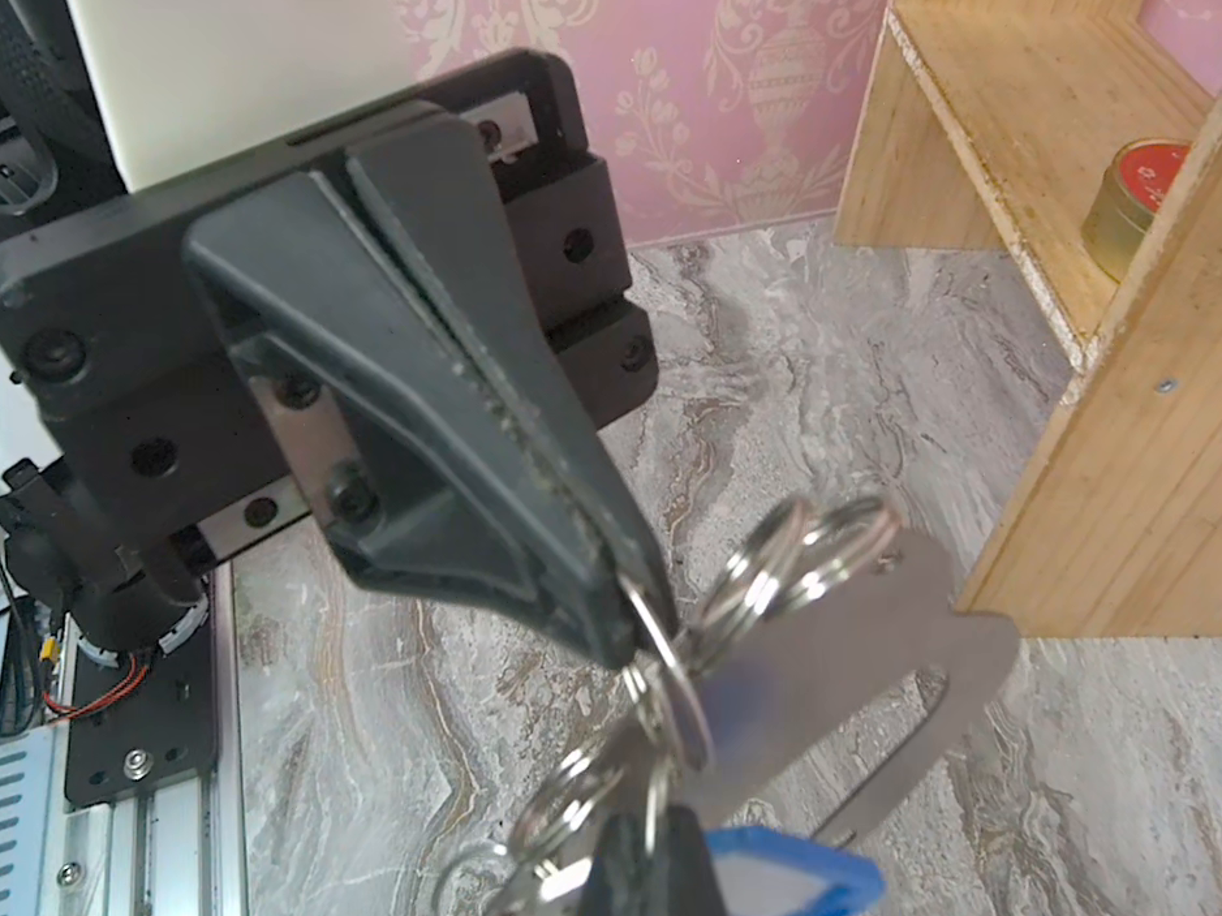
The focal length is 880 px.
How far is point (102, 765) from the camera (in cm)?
45.2
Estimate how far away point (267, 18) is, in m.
0.131
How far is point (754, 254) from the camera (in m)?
0.810
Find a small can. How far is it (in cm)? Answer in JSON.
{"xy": [1137, 179], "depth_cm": 44.7}
